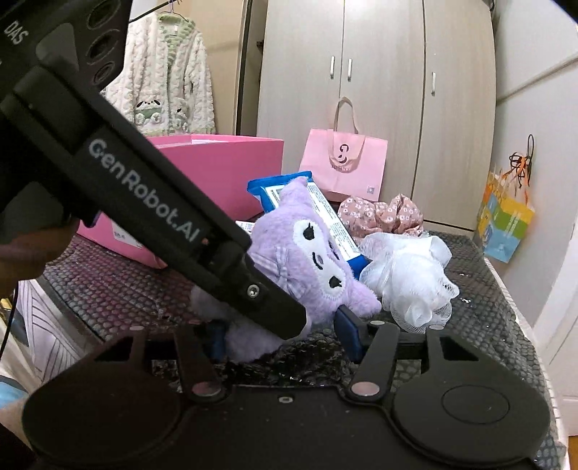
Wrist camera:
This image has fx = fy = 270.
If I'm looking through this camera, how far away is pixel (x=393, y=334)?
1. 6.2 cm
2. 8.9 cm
2.
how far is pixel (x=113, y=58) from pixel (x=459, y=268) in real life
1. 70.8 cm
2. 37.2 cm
2.
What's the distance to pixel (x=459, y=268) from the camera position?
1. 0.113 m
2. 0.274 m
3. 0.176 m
2.
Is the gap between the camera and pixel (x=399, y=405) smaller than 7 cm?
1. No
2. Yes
2.
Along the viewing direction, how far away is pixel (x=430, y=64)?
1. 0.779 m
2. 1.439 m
1.
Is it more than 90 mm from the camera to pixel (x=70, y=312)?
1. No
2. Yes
2.
